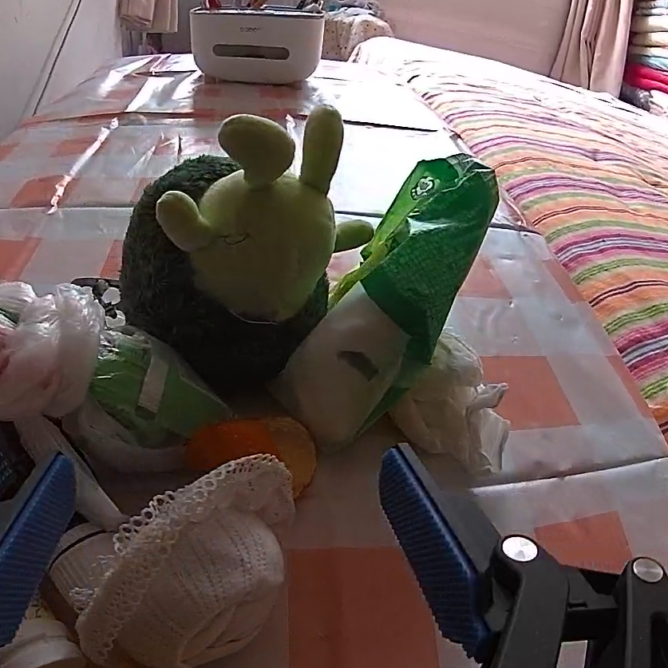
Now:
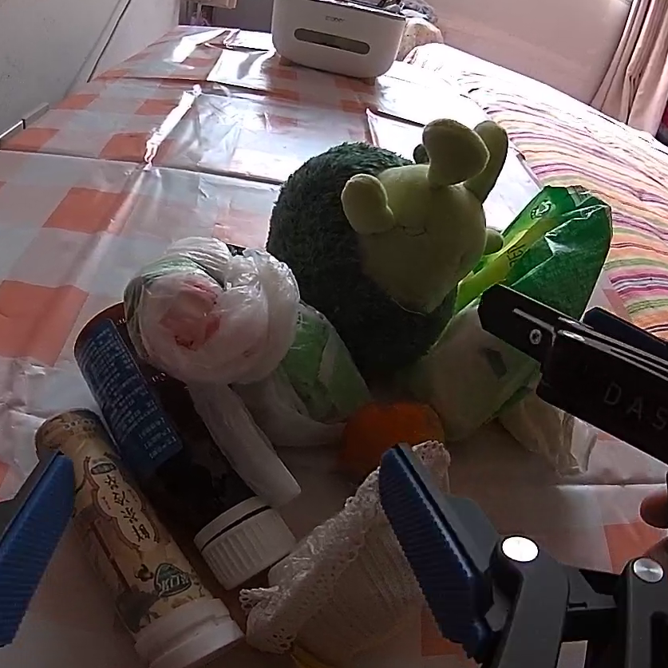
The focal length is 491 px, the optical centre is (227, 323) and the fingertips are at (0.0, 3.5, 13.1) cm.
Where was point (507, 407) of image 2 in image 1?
[387, 410]
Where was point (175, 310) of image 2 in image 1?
out of view
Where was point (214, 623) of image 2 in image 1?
[44, 641]
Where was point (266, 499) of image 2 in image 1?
[97, 523]
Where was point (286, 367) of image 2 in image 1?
[98, 396]
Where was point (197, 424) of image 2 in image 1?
[28, 456]
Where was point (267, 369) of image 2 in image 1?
[74, 399]
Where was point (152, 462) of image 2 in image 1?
out of view
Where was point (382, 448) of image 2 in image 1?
[215, 466]
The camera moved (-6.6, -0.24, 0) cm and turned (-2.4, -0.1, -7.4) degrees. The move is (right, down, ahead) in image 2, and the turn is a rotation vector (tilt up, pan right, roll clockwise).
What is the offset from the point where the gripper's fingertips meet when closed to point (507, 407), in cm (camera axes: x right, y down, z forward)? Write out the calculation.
Match in image 1: (387, 410)
Lens distortion: too large to triangulate
Estimated depth: about 19.3 cm
Right of the camera: about 12.6 cm
Down from the camera: about 3.8 cm
Offset = (right, down, depth) - fingertips = (12.6, 3.8, 19.3) - (0.0, 3.5, 13.1) = (12.6, 0.3, 6.2) cm
Between the fingers? no
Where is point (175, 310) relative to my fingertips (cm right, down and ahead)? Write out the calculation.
Match in image 1: out of view, so can't triangulate
Estimated depth: about 13.8 cm
Right of the camera = (x - centre x) * depth / focal length = (175 - 227) * 13.8 / 491 = -1.5 cm
Down from the camera = (y - centre y) * depth / focal length = (310 - 323) * 13.8 / 491 = -0.4 cm
Offset = (right, down, depth) - fingertips = (-1.5, -0.4, 13.8) - (0.0, 3.5, 13.1) = (-1.5, -3.9, 0.7) cm
Between the fingers? no
